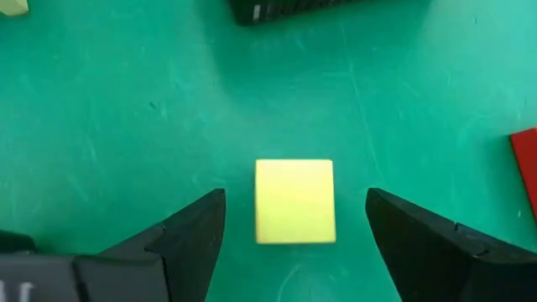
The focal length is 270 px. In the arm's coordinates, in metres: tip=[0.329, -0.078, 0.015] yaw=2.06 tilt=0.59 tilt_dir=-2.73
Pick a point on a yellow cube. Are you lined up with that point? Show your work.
Yellow cube: at (294, 200)
Going straight down, the gripper lands at: (296, 199)
Error right in the image ~ -0.001 m
Error up in the image ~ 0.000 m
Image right, in the arm's axes = (cos(yaw), sin(yaw)) = (cos(2.06), sin(2.06)) = (-0.470, 0.883)
Image up, in the arm's axes = (-sin(yaw), cos(yaw)) = (-0.883, -0.470)
Move = error right * image right + error up * image up = -0.001 * (-0.470, 0.883) + 0.000 * (-0.883, -0.470) = (0.000, -0.001) m
New position = tip + move = (0.329, -0.078) + (0.000, -0.001) = (0.329, -0.079) m
Length of the move = sqrt(0.000**2 + (-0.001)**2) = 0.001 m
Lined up (within 0.02 m)? 0.001 < 0.02, so yes
